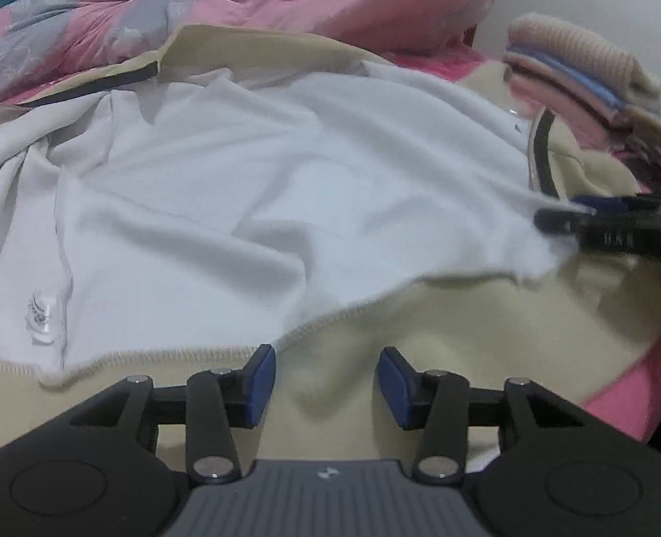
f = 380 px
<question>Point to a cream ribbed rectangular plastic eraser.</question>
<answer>This image doesn't seem to have a cream ribbed rectangular plastic eraser in it.</answer>
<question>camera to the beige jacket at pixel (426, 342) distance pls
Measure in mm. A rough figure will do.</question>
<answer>170 mm</answer>
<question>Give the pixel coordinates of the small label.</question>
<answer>(40, 321)</answer>
